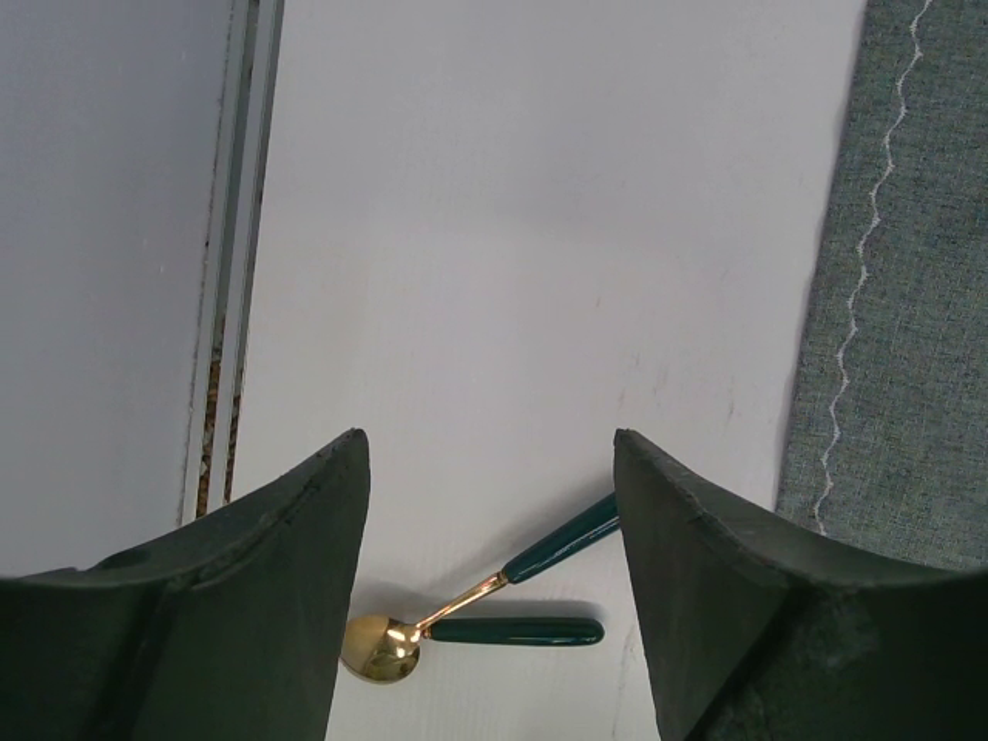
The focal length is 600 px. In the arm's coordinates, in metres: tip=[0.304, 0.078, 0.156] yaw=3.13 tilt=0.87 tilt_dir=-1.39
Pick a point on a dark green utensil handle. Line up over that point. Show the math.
Dark green utensil handle: pixel (496, 632)
Going straight down, the gripper lands at: (559, 401)
Error right in the image ≈ -0.031 m
Error up in the image ≈ -0.113 m
Image right, in the arm's axes = (cos(yaw), sin(yaw)) = (cos(3.13), sin(3.13)) = (-1.000, 0.012)
Image up, in the arm's axes = (-sin(yaw), cos(yaw)) = (-0.012, -1.000)
Move = error right * image right + error up * image up = -0.031 * (-1.000, 0.012) + (-0.113) * (-0.012, -1.000) = (0.032, 0.113) m
Goal = tip + move = (0.304, 0.078) + (0.032, 0.113) = (0.336, 0.191) m
Distance to move = sqrt(0.032^2 + 0.113^2) = 0.117 m
Lined up to begin with (within 0.02 m)? 0.117 >= 0.02, so no
